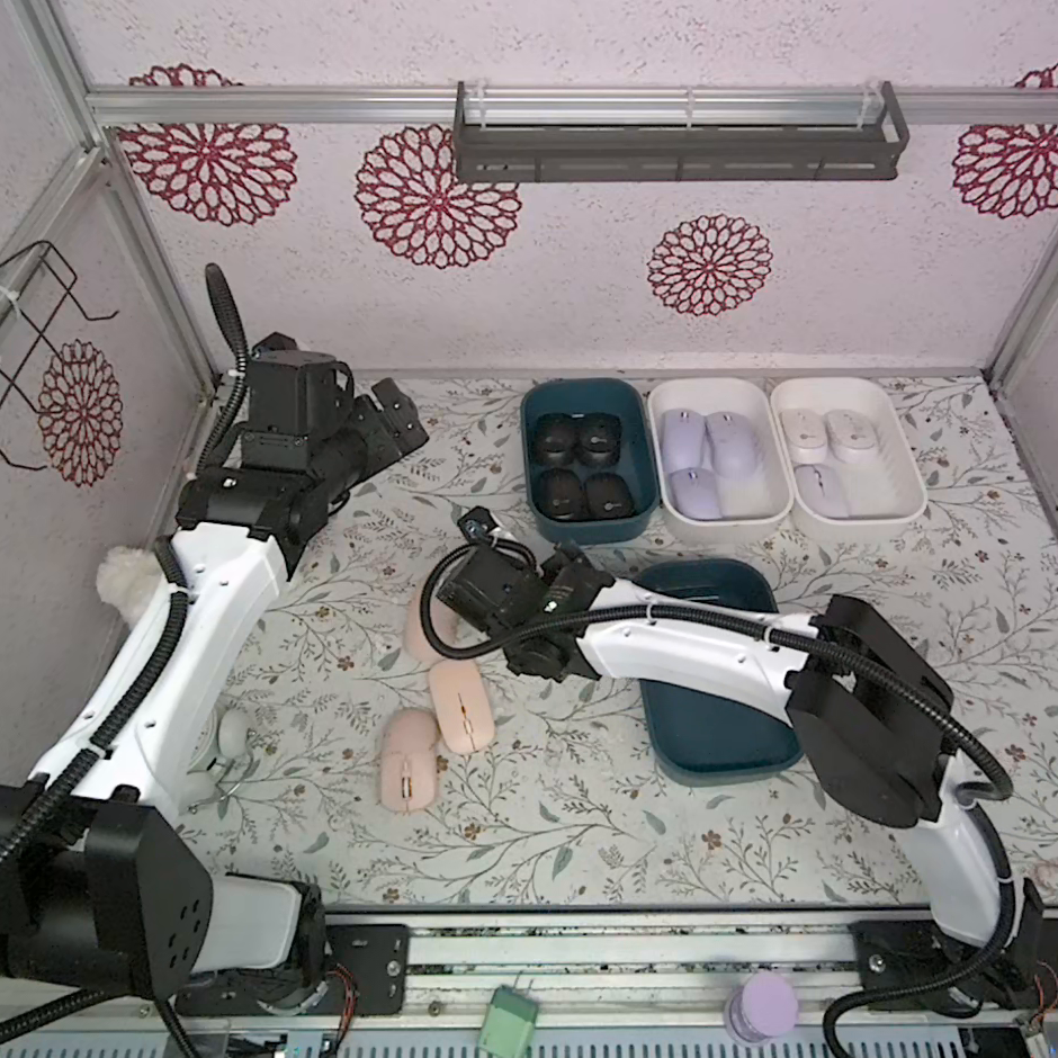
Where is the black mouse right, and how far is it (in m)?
(549, 436), 1.130 m
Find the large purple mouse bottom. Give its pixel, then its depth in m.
(736, 440), 1.121 m
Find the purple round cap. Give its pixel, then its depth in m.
(761, 1007), 0.658 m
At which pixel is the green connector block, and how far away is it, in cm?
(511, 1015), 71.1 cm
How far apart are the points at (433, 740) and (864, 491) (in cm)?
62.8
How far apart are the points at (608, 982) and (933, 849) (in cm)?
34.0
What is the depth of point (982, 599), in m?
1.003
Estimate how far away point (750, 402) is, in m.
1.132
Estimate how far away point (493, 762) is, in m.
0.878
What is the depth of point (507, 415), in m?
1.195
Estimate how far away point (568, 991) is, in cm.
74.9
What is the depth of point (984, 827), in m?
0.584
